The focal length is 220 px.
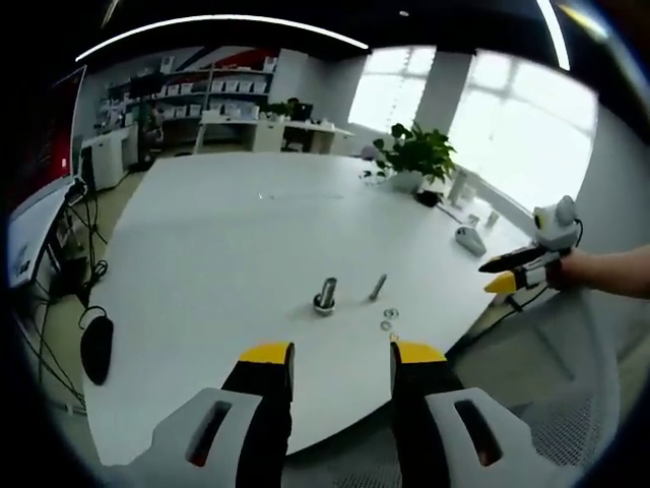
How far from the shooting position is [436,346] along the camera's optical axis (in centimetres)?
32.5

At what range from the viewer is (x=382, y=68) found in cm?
291.7

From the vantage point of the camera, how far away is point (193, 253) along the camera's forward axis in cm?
35.6

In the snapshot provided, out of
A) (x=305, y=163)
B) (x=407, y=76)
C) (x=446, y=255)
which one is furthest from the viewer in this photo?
(x=407, y=76)

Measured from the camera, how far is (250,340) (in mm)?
264

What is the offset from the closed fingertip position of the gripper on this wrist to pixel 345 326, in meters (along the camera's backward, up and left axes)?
(-0.201, -0.073, -0.014)

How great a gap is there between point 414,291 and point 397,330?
12.2 centimetres

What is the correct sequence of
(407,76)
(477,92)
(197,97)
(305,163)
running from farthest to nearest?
(197,97) > (407,76) > (477,92) > (305,163)

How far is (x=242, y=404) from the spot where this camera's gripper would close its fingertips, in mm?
78

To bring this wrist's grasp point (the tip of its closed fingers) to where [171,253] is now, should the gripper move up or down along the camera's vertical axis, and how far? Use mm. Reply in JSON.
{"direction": "up", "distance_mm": 40}

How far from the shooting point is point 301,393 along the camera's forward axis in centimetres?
22.3

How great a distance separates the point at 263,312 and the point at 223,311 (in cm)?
6.3

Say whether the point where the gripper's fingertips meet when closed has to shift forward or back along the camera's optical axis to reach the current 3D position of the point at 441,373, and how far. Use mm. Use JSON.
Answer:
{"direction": "back", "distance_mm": 56}

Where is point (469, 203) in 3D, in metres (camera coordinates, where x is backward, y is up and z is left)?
(-1.339, 0.325, -0.953)

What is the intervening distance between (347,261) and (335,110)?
15.644ft

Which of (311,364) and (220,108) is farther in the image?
(220,108)

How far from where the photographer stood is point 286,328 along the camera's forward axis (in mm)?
296

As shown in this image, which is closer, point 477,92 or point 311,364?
point 311,364

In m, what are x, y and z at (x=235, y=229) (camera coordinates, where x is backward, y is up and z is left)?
(-0.450, 0.044, 0.236)

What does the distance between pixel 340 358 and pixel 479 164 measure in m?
2.691

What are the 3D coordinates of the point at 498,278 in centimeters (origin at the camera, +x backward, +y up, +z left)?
(-24.5, -4.2, -22.8)

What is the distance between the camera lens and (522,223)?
5.850ft

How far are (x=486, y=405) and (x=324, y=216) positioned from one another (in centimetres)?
57.9

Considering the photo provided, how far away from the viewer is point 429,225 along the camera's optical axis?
0.757 metres

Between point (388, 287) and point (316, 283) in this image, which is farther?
point (388, 287)

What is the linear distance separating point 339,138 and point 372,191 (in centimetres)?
279.8

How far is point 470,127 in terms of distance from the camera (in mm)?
1963
